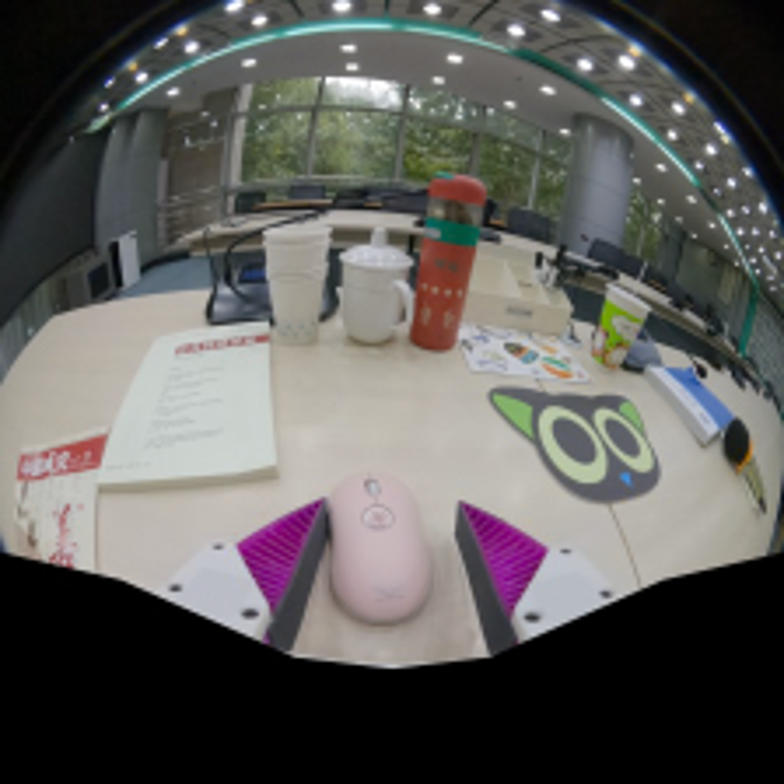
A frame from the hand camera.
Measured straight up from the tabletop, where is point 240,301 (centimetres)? Relative to the tabletop, the height of point 240,301 is 2.6 centimeters.
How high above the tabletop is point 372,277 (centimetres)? Relative to the tabletop, the height of point 372,277 is 9.3 centimeters.
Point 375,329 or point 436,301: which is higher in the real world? The one that's higher is point 436,301.
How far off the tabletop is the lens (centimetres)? The lens's height over the tabletop is 19.3 centimeters.
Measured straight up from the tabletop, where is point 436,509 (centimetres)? Point 436,509 is 0.0 centimeters above the tabletop.
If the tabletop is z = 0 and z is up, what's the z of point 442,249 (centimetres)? Point 442,249 is 13.1 centimeters above the tabletop.
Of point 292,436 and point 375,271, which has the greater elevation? The one that's higher is point 375,271.
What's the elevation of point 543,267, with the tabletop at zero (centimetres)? Measured up from the tabletop, point 543,267 is at 10.2 centimeters.
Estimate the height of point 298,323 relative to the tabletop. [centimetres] Measured up from the tabletop, point 298,323 is at 3.1 centimeters.
